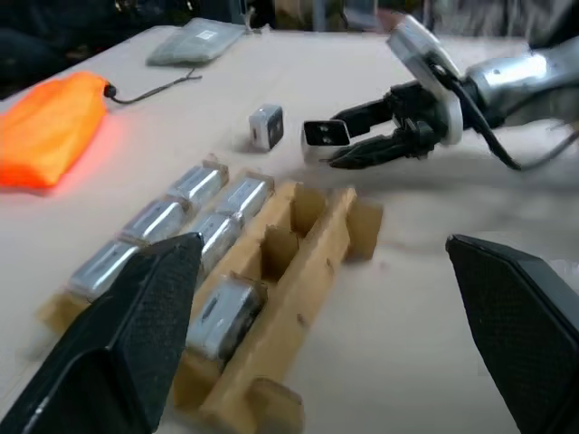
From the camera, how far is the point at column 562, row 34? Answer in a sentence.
The estimated depth of the point at column 562, row 34 from the camera is 284mm.
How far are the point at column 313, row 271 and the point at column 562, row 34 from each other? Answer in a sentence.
In the real scene, the point at column 313, row 271 and the point at column 562, row 34 are separated by 281mm, point to point.
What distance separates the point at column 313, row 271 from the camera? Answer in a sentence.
As far as I can tell, the point at column 313, row 271 is 219mm from the camera.
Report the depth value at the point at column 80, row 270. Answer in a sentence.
As far as I can tell, the point at column 80, row 270 is 212mm from the camera.
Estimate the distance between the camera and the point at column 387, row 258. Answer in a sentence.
Relative to the camera, the point at column 387, row 258 sits at a depth of 273mm.
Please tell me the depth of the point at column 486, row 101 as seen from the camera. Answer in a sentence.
The point at column 486, row 101 is at a depth of 270mm.
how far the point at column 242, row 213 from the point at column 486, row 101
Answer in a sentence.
The point at column 242, row 213 and the point at column 486, row 101 are 203mm apart.
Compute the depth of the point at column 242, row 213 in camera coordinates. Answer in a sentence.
Along the camera's viewing axis, the point at column 242, row 213 is 248mm out.
